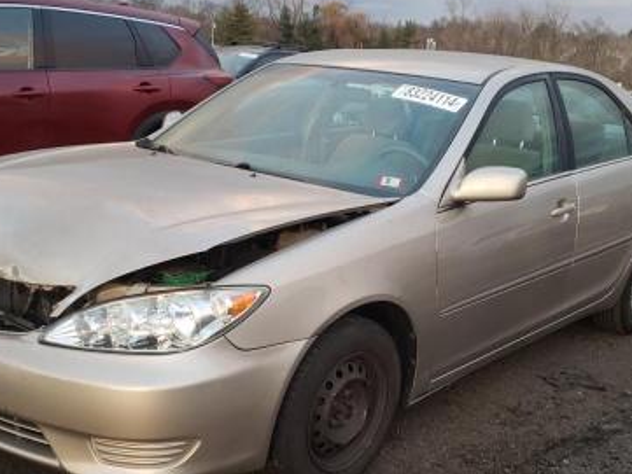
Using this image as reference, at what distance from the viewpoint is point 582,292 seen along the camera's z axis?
4.38 m

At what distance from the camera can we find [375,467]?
10.9 feet

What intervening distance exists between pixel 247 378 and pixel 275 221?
0.60 metres

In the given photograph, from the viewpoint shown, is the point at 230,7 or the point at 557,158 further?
the point at 230,7

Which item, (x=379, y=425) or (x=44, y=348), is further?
(x=379, y=425)

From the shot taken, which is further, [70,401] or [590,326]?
[590,326]

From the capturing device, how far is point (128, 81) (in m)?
6.68

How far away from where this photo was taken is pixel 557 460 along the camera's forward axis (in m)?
3.51

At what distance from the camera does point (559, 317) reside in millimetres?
4242

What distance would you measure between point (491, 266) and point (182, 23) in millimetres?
4717

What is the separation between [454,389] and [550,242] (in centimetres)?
87

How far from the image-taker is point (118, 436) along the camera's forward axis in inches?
97.9

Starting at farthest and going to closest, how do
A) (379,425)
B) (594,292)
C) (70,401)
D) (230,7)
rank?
1. (230,7)
2. (594,292)
3. (379,425)
4. (70,401)

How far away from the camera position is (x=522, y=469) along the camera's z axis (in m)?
3.42

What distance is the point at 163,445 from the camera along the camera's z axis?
2.52 metres

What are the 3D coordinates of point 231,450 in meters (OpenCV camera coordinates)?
(-0.26, 0.67, 2.62)

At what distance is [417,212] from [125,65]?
13.8 feet

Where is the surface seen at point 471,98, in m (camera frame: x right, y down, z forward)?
(0.68, -0.60, 3.73)

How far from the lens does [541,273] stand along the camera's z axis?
3931mm

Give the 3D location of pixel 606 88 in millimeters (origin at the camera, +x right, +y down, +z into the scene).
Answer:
(1652, -843, 4827)

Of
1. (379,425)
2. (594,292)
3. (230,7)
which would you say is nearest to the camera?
(379,425)

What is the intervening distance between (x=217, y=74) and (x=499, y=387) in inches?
162

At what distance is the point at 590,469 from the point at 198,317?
6.18ft
